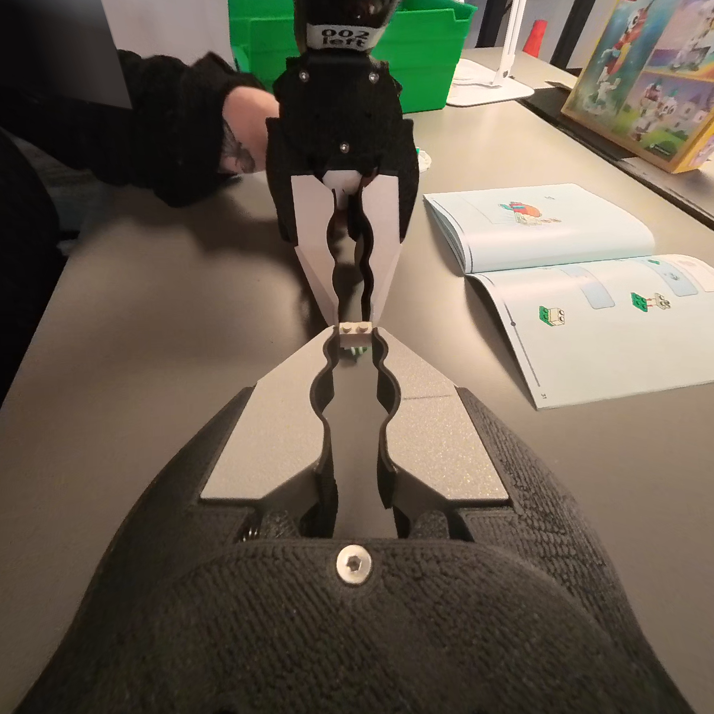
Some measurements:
depth to the surface at x=515, y=507 (centimeters) = 6.3
the colourful set box at x=649, y=77 depth from viewpoint (centimeters) = 34.3
more distant: the surface at x=551, y=674 or the surface at x=316, y=192 = surface at x=316, y=192
3D distance between the surface at x=515, y=507 and the colourful set box at x=649, y=77 (centimeters) = 54.2
the surface at x=703, y=325 → the surface at x=629, y=63 length (centimeters) = 37.6
